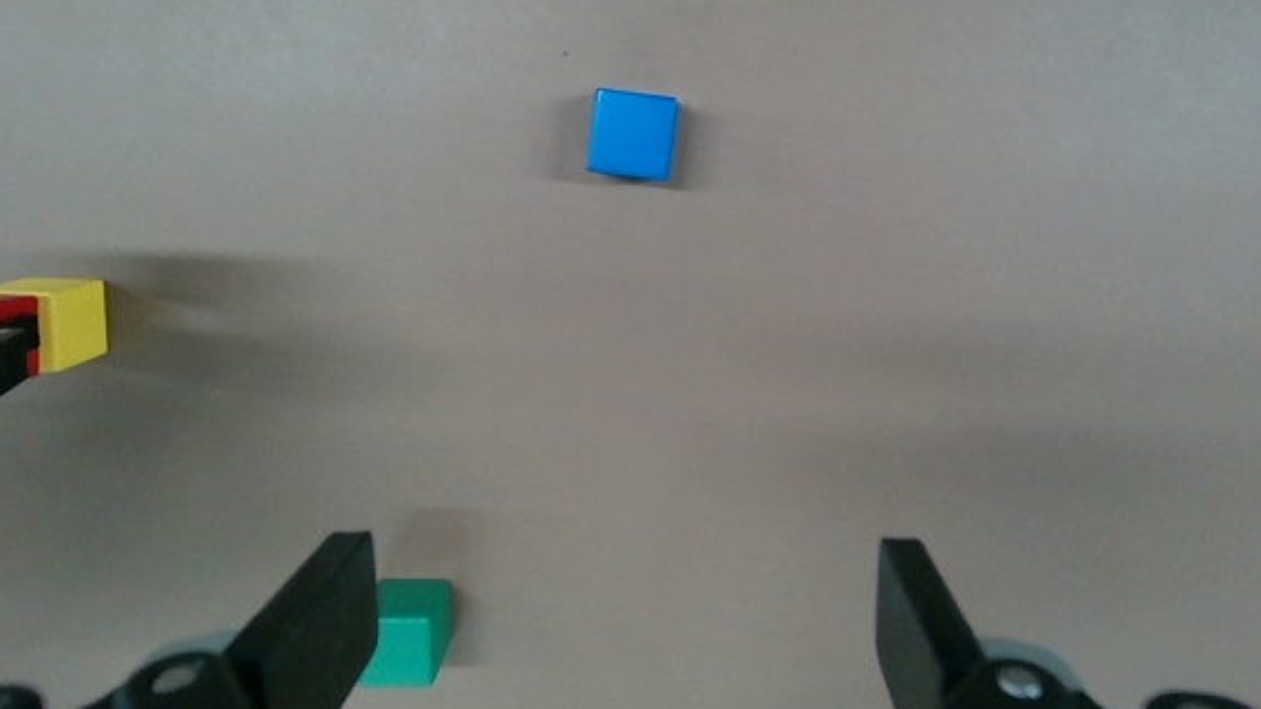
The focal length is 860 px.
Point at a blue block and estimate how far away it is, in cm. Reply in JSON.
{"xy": [634, 124], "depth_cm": 50.9}
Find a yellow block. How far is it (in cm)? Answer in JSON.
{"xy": [71, 301], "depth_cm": 52.0}
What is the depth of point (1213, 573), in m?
0.621
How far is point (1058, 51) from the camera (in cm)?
56.4
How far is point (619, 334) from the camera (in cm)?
57.9
